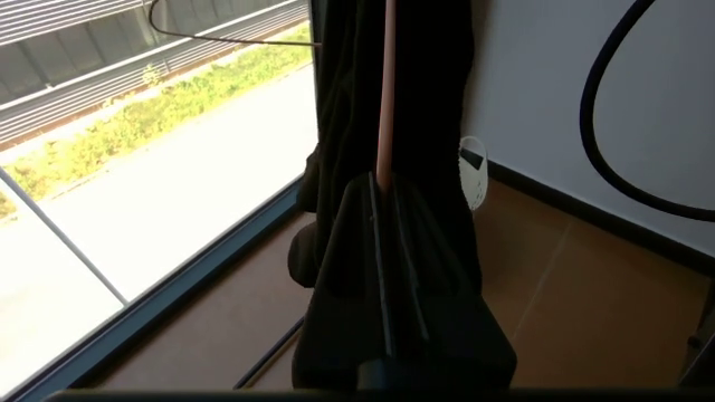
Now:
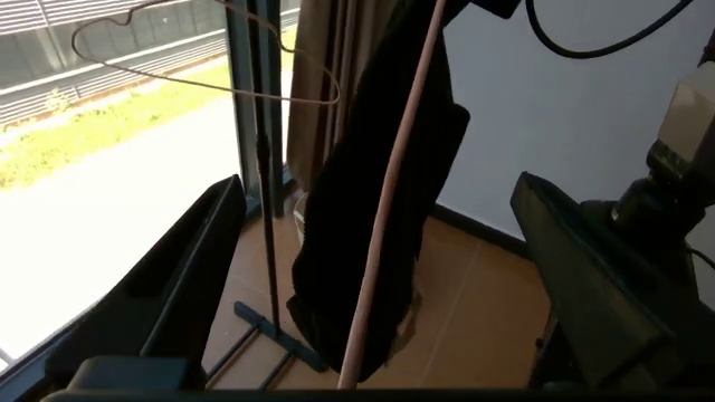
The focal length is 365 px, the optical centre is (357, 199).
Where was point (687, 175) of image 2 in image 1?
out of view
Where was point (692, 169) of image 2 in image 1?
out of view
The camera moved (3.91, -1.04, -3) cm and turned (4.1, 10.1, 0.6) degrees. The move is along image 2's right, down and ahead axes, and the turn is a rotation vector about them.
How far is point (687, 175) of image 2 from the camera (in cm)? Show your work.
Same point in image 1: out of view, so can't triangulate
Estimated depth ~ 41.1 cm
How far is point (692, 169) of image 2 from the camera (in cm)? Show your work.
Same point in image 1: out of view, so can't triangulate
Estimated depth ~ 39.5 cm
